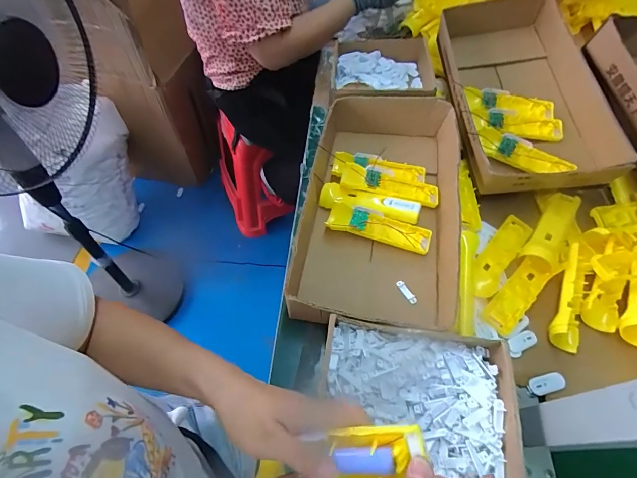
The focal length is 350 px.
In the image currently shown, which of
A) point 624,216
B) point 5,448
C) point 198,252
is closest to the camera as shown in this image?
point 5,448

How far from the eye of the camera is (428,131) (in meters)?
0.677

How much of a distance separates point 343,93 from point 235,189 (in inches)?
29.75

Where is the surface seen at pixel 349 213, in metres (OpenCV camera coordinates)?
(0.051, -0.041, 0.565)

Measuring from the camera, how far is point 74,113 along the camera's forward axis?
0.985 meters

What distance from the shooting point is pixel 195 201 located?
153.2 cm

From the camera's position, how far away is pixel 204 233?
1.499 m

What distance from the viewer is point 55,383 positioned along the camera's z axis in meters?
0.241

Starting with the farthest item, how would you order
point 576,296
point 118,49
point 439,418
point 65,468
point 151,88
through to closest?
point 151,88, point 118,49, point 576,296, point 439,418, point 65,468

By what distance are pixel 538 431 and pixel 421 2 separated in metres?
0.965

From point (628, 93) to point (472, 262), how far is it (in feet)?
1.287

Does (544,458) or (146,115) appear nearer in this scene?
(544,458)

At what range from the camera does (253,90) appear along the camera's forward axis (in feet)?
2.962

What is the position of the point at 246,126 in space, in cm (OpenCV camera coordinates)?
(-23.2, -36.0, 110.9)

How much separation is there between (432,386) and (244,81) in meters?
0.828

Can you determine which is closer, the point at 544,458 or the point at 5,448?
the point at 5,448

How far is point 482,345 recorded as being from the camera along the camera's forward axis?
1.388 ft

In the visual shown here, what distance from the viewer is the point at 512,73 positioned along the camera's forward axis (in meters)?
0.725

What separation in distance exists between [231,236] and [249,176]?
1.096 ft

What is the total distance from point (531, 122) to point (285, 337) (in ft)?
1.876

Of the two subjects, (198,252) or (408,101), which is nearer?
(408,101)

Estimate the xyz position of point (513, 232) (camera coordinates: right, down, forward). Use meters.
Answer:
(0.312, -0.010, 0.552)

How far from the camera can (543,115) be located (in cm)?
62.7
